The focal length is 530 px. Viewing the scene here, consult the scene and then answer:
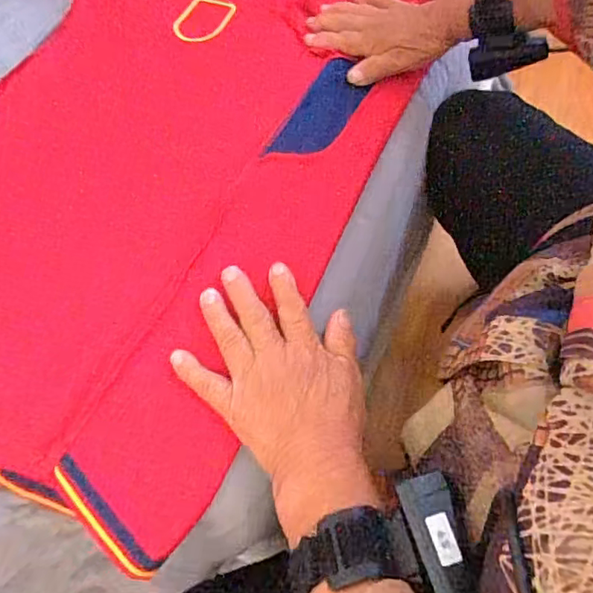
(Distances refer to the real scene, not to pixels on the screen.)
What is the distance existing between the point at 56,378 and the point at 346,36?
1.294 feet

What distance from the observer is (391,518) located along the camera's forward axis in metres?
0.318

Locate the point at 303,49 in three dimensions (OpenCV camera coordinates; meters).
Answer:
(0.009, -0.253, 0.501)

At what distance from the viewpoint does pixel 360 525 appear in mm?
309

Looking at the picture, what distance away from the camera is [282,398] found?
0.367 meters

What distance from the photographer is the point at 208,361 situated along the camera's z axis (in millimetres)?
406

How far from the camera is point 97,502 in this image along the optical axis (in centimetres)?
37.3

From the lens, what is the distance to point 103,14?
0.524 meters

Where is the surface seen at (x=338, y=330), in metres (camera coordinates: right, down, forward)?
(0.033, 0.021, 0.398)

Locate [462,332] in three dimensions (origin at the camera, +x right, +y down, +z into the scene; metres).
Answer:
(0.114, 0.021, 0.361)

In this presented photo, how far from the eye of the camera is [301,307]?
0.392 metres

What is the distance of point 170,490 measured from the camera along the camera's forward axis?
1.260ft

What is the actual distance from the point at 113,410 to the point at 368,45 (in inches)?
15.17

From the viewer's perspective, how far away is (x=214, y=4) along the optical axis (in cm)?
53.2
